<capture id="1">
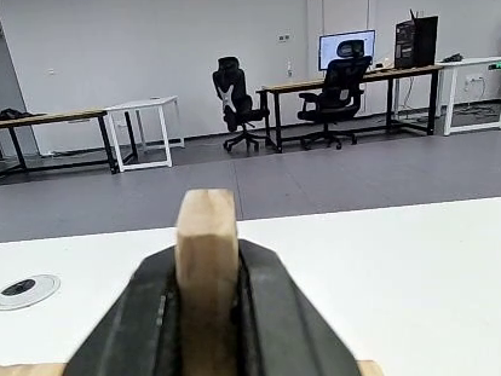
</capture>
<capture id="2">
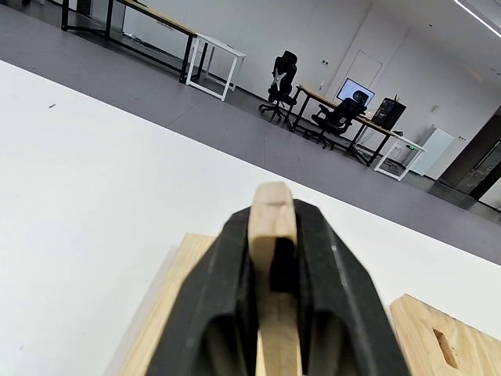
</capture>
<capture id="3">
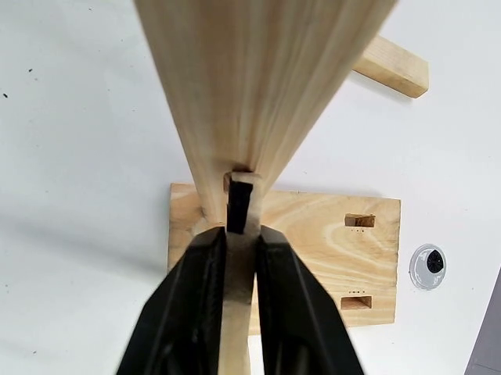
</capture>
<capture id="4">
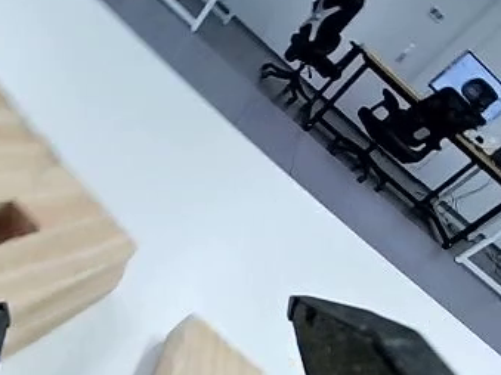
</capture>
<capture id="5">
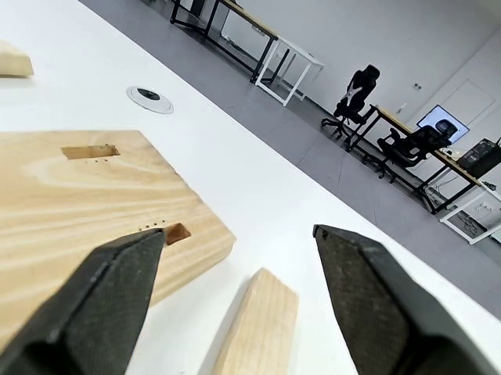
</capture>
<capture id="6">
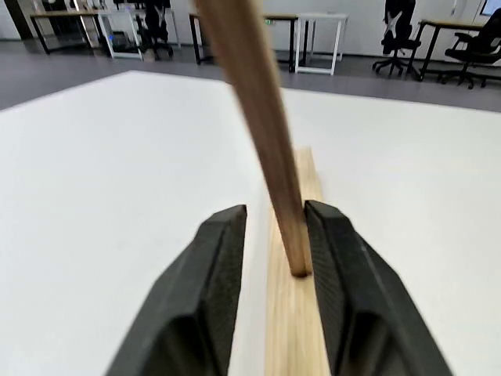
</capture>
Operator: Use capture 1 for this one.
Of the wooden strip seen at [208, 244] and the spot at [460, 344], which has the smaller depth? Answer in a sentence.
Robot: It's the wooden strip seen at [208, 244].
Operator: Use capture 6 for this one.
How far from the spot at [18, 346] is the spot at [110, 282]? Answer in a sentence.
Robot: My estimate is 2.0 inches.
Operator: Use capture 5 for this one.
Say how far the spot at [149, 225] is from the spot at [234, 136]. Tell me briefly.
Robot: About 9.5 inches, straight-line.
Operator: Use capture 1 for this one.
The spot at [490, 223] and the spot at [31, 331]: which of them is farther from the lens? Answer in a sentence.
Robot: The spot at [490, 223] is the more distant one.
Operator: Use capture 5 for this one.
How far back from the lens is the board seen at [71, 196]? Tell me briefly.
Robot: Roughly 5.4 inches.
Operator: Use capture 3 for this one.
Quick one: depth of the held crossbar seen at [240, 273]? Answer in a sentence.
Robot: I'd say 3.5 inches.
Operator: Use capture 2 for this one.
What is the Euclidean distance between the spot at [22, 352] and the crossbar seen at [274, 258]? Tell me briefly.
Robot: Straight line: 6.6 inches.
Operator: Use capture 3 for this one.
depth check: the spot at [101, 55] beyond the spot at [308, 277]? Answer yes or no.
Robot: yes
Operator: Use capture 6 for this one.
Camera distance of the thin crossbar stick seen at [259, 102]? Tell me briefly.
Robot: 2.5 inches, roughly.
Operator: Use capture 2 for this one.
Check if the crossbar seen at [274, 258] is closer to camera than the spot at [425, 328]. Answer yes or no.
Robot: yes
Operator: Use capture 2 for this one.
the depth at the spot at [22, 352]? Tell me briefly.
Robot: About 5.1 inches from the camera.
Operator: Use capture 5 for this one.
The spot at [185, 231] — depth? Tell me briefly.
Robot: Depth: 6.4 inches.
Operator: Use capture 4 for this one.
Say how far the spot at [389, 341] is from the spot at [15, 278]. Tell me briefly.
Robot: About 4.2 inches.
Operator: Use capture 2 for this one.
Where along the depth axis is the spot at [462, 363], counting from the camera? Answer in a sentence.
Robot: I'd estimate 8.2 inches.
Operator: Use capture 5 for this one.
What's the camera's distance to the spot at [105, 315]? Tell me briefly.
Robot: Looks like 2.4 inches.
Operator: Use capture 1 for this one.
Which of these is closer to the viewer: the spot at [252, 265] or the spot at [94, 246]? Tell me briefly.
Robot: The spot at [252, 265].
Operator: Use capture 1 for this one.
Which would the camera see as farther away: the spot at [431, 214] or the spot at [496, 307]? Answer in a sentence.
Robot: The spot at [431, 214] lies farther out.
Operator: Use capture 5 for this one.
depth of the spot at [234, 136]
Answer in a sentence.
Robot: The spot at [234, 136] sits about 14.0 inches away.
